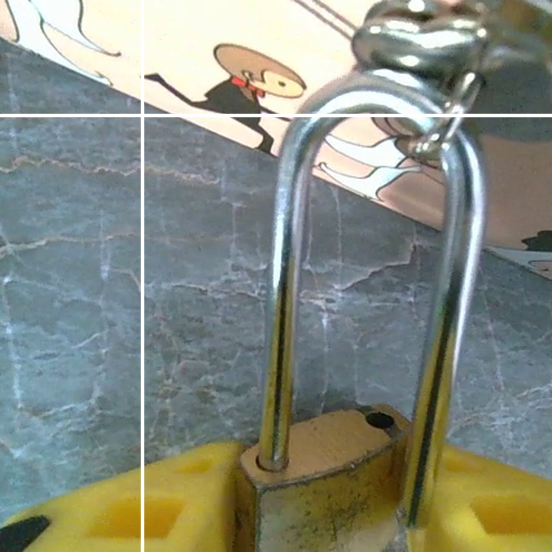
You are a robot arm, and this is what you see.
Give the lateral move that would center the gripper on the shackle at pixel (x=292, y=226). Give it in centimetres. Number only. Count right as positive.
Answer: -0.4
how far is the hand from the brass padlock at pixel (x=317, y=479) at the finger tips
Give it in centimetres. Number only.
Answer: 2.0
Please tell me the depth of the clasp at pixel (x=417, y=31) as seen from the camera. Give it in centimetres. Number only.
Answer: 4.5
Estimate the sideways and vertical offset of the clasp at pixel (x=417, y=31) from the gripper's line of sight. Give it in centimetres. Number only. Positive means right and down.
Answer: [0.8, -7.2]
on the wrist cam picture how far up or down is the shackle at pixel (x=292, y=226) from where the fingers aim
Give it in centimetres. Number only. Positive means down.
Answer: -5.1
